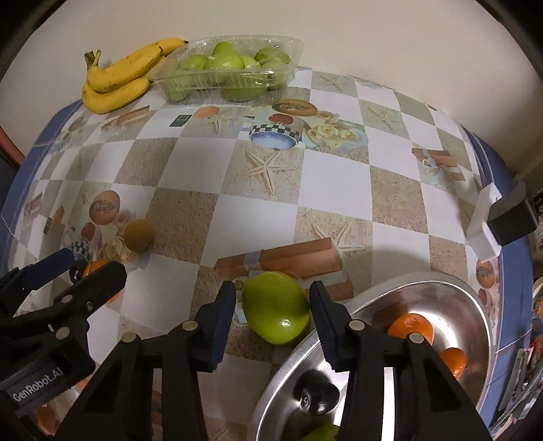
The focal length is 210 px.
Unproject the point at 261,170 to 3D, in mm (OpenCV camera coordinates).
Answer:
(-8, -56, 179)

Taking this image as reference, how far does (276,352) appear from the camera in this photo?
0.132 m

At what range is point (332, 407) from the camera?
0.328 feet

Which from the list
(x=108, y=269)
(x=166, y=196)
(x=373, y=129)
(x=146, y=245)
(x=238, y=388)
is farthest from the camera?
(x=373, y=129)

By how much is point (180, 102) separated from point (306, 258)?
257 mm

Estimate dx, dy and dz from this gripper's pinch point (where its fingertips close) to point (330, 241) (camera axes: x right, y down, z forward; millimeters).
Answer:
(46, -31, 30)

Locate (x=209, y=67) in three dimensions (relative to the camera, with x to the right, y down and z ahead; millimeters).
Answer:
(-73, -199, 182)

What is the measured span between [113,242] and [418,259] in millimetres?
285

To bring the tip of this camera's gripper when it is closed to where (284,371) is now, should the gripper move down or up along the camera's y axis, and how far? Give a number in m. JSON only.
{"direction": "down", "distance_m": 0.042}

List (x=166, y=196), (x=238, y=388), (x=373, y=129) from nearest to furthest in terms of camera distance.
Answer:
(x=238, y=388)
(x=166, y=196)
(x=373, y=129)

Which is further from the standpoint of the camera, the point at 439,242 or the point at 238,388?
the point at 439,242

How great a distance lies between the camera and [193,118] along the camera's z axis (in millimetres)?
206

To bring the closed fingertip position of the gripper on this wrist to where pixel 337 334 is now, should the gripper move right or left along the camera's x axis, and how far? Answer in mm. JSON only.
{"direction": "right", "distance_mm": 26}

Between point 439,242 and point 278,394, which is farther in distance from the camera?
point 439,242

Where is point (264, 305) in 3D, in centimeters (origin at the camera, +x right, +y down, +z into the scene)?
(-0.3, 4.1, 11.2)

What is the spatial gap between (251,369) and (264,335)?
0.041m

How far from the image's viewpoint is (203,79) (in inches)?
7.37

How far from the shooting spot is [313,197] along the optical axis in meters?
0.171

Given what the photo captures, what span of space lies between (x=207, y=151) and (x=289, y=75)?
149 mm

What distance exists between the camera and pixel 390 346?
0.213ft

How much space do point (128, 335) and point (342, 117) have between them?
0.892ft

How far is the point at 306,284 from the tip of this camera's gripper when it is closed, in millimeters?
32

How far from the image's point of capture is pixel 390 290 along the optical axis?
0.114 m

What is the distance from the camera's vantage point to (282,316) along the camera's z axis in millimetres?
110

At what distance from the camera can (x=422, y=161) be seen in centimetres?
19.0

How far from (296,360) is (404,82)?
0.399 meters
